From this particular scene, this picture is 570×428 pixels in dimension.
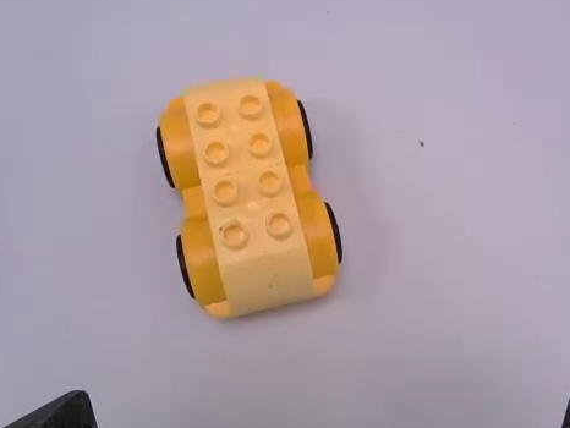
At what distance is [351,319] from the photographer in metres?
0.196

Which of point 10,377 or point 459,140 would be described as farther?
point 459,140

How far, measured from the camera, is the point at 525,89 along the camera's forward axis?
0.231 meters

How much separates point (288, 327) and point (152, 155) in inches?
3.81

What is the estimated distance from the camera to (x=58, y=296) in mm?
201

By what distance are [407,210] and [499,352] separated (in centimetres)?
7.2

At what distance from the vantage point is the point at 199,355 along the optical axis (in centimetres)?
19.2

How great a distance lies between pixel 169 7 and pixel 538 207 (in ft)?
0.661

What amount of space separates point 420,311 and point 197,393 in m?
0.096

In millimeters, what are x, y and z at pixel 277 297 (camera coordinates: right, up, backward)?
(-3, -30, -174)

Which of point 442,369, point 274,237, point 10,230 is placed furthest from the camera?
point 10,230

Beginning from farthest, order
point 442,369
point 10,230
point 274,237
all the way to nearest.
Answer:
point 10,230, point 442,369, point 274,237

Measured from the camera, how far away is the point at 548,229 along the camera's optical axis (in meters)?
0.208

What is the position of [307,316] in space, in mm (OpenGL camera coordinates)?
(9, -42, -197)

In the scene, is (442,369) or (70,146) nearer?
(442,369)

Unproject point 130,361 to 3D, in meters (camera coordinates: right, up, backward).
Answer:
(-0.061, -0.058, -0.192)

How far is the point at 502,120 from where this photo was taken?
0.226 metres

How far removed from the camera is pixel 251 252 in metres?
0.167

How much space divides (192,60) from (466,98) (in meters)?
0.133

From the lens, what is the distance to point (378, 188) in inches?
8.46

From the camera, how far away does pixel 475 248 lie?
0.674ft

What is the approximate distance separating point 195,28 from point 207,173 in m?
0.100
